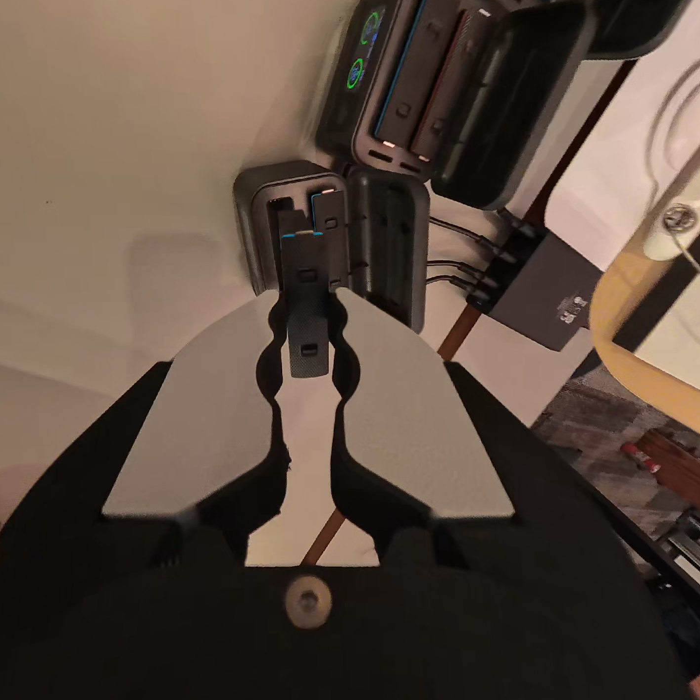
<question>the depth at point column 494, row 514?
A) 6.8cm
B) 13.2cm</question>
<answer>A)</answer>
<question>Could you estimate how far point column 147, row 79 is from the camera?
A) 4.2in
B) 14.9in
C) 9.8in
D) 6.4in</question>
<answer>D)</answer>
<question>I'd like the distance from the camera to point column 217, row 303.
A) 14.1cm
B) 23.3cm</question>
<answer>B)</answer>
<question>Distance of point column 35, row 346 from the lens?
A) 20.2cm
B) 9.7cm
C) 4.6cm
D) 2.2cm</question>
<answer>A)</answer>
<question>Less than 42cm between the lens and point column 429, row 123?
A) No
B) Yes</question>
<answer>B)</answer>
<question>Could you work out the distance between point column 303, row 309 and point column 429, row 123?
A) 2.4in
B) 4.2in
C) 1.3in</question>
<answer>B)</answer>
